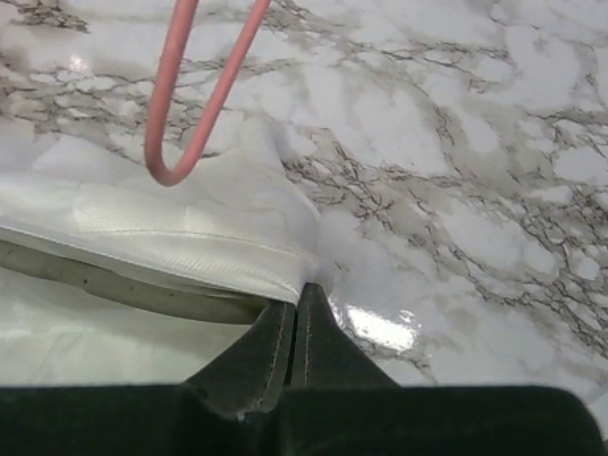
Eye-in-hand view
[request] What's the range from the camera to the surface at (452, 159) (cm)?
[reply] approx. 47.6 cm
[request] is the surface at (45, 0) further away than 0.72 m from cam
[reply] nope
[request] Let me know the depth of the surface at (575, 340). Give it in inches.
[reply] approx. 17.3 in
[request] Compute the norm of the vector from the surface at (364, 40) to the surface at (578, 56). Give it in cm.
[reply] approx. 21.8 cm
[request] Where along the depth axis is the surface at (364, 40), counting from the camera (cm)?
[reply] approx. 50.3 cm
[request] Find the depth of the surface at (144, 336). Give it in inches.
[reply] approx. 7.9 in
